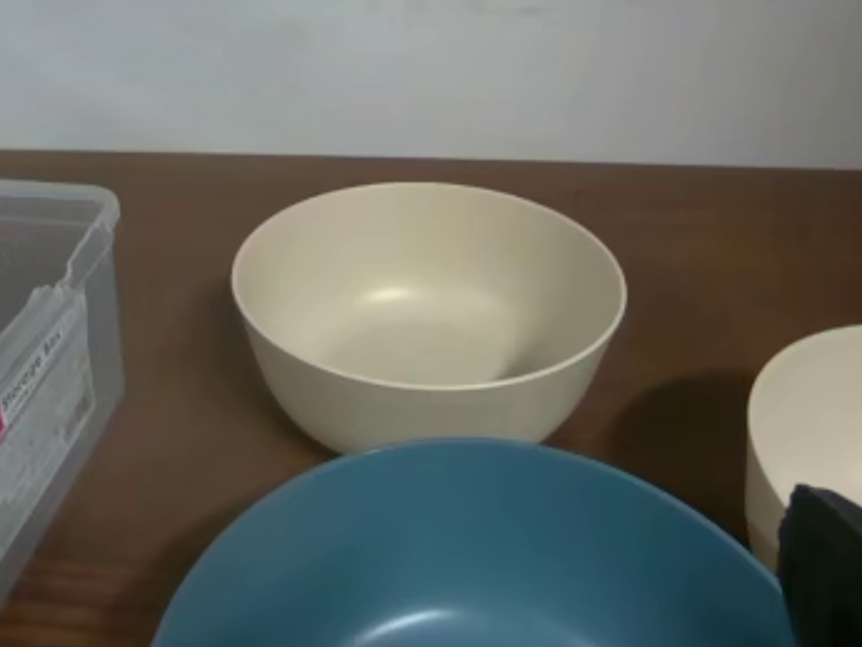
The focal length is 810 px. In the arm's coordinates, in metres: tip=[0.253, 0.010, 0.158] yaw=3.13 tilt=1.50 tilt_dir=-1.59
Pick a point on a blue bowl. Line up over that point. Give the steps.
Blue bowl: at (468, 570)
Spot straight below the gripper: below the picture
Offset right in the picture ≈ 0.039 m
Offset up in the picture ≈ 0.113 m
Picture right, in the arm's axes = (cos(yaw), sin(yaw)) = (cos(3.13), sin(3.13)) = (-1.000, 0.012)
Picture up, in the arm's axes = (-sin(yaw), cos(yaw)) = (-0.012, -1.000)
Move = offset right × picture right + offset up × picture up = 0.039 × (-1.000, 0.012) + 0.113 × (-0.012, -1.000) = (-0.040, -0.113) m
New position = tip + move = (0.253, 0.010) + (-0.040, -0.113) = (0.213, -0.103) m
Length of the move = √((-0.040)² + (-0.113)²) = 0.120 m
Lined up already (within 0.02 m)? 0.120 ≥ 0.02, so no
